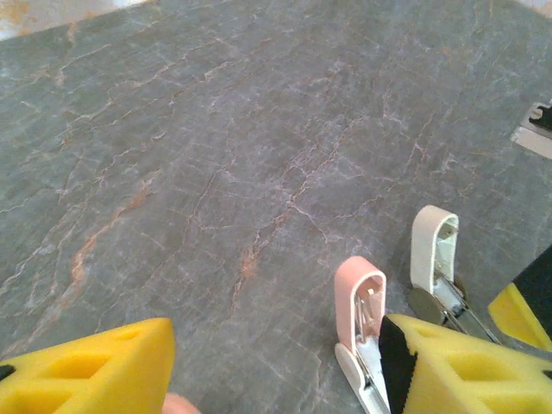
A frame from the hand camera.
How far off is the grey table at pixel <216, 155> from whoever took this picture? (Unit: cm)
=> about 28.6 centimeters
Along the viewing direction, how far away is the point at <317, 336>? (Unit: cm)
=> about 21.5 centimeters
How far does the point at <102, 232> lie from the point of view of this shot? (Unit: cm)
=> about 24.0 centimeters
